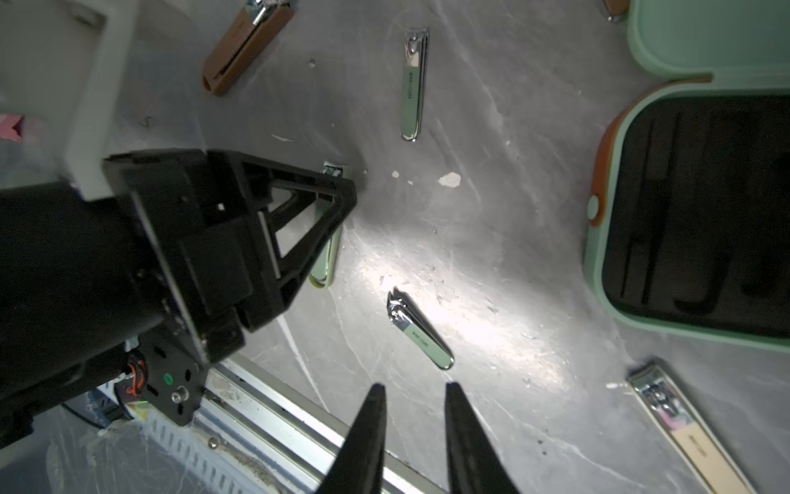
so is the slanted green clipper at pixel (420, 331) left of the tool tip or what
no
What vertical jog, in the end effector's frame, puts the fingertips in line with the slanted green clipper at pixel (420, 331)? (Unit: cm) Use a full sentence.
The gripper's vertical error to the slanted green clipper at pixel (420, 331), expressed in its own frame, is 4.5 cm down.
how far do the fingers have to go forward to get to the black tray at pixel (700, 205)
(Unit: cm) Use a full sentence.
Projected onto the approach axis, the distance from the fingertips to the black tray at pixel (700, 205) comes to 6.4 cm.
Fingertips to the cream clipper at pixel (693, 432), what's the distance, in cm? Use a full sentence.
The gap between the jaw tips and the cream clipper at pixel (693, 432) is about 17.4 cm.
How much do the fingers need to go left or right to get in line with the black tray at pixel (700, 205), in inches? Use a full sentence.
The arm's lateral step to align the jaws with the black tray at pixel (700, 205) is 5.6 in right.
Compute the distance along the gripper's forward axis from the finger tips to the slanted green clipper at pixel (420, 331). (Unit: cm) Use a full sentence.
The axial distance from the jaws to the slanted green clipper at pixel (420, 331) is 8.0 cm.
